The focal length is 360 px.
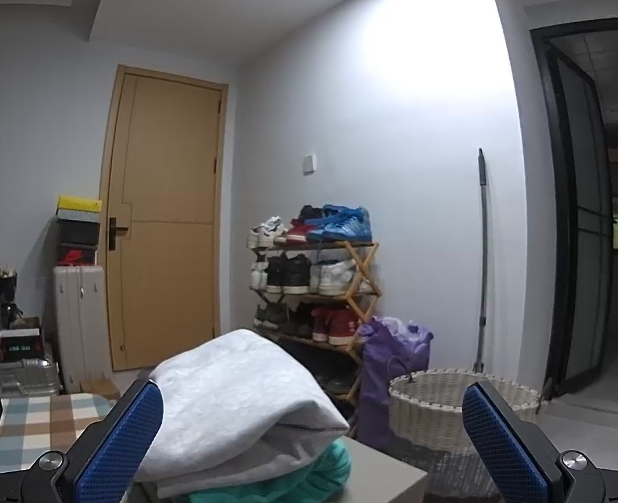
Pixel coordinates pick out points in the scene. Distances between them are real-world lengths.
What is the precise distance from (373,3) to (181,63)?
1.446m

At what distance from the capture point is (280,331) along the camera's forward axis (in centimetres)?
167.7

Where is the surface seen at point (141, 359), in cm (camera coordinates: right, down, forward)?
(-106.8, 66.9, 202.5)

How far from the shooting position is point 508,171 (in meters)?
1.169

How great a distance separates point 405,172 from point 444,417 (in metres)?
1.015

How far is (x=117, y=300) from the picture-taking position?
195.1 cm

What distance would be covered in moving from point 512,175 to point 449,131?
323mm

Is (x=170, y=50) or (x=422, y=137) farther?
(x=170, y=50)

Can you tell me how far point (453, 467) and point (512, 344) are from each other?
1.798 ft

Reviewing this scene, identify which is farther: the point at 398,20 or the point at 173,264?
the point at 173,264

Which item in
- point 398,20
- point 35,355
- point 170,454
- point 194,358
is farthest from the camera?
point 398,20

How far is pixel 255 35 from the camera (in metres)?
2.107

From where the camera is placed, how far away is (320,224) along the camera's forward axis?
160.7cm

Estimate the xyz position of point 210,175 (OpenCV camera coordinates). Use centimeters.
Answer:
(-70.2, -54.9, 245.6)

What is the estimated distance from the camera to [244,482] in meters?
0.337

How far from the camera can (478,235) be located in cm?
125.3

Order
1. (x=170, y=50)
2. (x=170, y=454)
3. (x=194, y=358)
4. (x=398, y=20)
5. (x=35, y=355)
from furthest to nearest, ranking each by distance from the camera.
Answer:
1. (x=170, y=50)
2. (x=398, y=20)
3. (x=35, y=355)
4. (x=194, y=358)
5. (x=170, y=454)

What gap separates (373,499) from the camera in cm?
39.4

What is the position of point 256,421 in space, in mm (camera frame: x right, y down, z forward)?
(-58, 184, 358)

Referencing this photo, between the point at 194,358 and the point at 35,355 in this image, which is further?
the point at 35,355

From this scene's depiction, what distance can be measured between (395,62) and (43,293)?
2.230 metres

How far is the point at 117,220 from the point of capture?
6.493ft

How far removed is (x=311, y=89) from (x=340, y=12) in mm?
531
